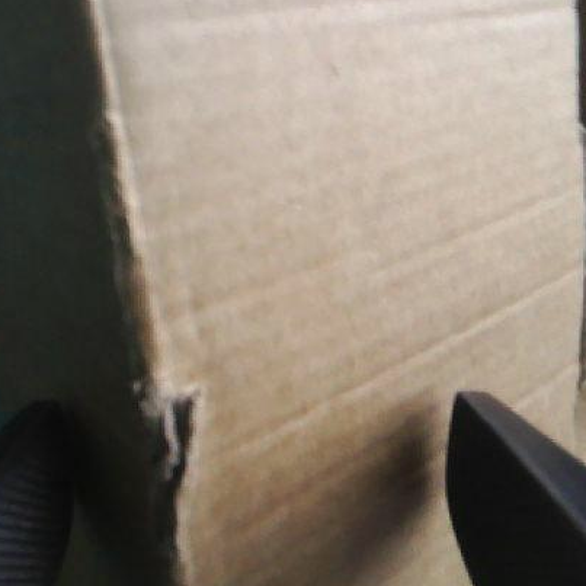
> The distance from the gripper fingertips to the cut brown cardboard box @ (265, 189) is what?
Close to 46 millimetres.
